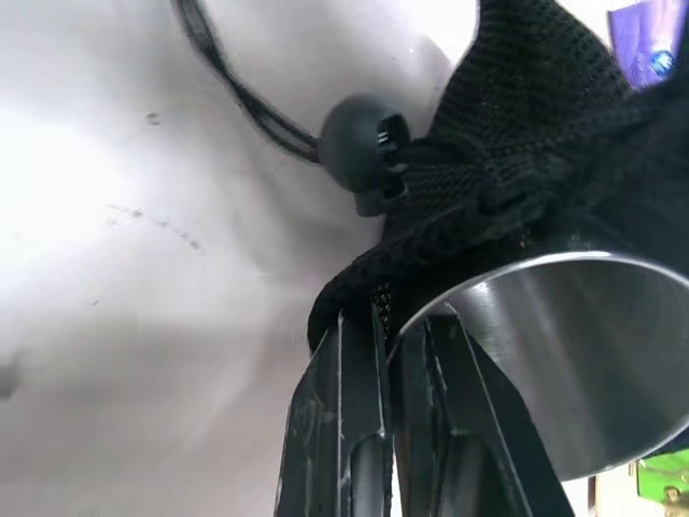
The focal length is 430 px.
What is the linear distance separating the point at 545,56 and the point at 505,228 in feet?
0.189

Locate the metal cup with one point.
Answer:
(571, 357)

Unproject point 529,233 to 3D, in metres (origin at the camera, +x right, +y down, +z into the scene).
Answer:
(0.031, -0.004, 0.071)

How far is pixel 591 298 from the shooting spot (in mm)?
103

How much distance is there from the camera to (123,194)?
8.9 centimetres

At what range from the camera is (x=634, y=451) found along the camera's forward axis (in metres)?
0.096

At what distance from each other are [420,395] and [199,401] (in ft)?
0.172

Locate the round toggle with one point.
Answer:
[361,147]

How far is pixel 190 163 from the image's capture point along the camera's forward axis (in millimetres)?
98

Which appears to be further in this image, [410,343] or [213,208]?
[213,208]

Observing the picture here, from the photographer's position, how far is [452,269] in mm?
74

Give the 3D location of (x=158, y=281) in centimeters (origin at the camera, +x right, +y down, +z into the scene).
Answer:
(-3.9, 0.5, 9.2)

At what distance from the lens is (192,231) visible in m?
0.097

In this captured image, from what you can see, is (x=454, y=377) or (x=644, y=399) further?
(x=644, y=399)

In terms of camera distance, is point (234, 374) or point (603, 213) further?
point (234, 374)

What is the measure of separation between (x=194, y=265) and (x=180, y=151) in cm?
2.6

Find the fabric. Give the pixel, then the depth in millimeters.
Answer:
(518,162), 72 millimeters

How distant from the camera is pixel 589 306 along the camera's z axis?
104 mm

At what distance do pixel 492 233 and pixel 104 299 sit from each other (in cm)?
7.5

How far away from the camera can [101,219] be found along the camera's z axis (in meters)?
0.085

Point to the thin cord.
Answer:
(238, 86)
